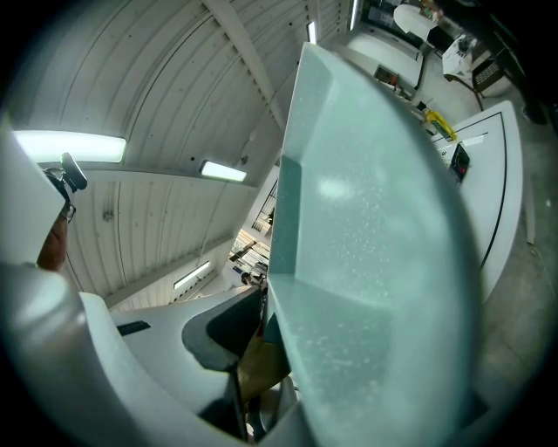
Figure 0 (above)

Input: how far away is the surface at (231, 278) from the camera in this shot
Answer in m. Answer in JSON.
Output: {"answer_m": 4.71}
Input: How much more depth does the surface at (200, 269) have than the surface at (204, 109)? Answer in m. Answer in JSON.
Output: {"answer_m": 1.58}
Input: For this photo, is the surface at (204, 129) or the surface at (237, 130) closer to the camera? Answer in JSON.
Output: {"answer": "surface at (204, 129)"}
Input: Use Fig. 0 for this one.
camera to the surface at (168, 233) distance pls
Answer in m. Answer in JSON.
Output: {"answer_m": 1.90}
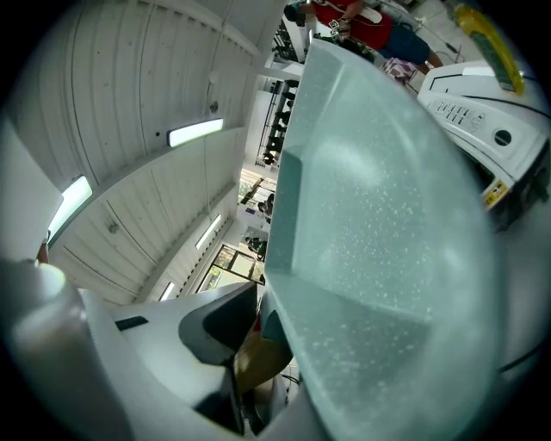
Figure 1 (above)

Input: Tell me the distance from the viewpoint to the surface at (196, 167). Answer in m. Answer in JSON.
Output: {"answer_m": 2.31}
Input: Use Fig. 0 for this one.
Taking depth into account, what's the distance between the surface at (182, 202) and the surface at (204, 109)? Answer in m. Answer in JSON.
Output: {"answer_m": 1.48}
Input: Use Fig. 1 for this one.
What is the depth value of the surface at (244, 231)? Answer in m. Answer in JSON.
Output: {"answer_m": 5.18}
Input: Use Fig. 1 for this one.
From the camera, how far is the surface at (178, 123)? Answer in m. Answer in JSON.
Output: {"answer_m": 1.40}
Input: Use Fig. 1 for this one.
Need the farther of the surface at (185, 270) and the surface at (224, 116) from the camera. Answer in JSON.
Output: {"answer": "surface at (185, 270)"}
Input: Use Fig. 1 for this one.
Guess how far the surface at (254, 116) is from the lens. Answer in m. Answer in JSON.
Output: {"answer_m": 5.97}
